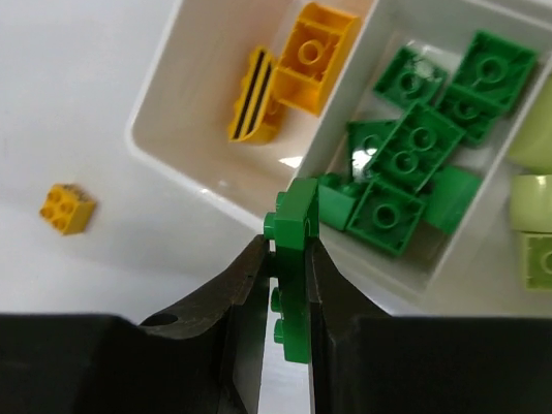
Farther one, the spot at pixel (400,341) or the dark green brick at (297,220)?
dark green brick at (297,220)

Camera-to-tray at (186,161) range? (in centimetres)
23.1

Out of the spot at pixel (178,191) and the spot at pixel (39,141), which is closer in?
spot at pixel (178,191)

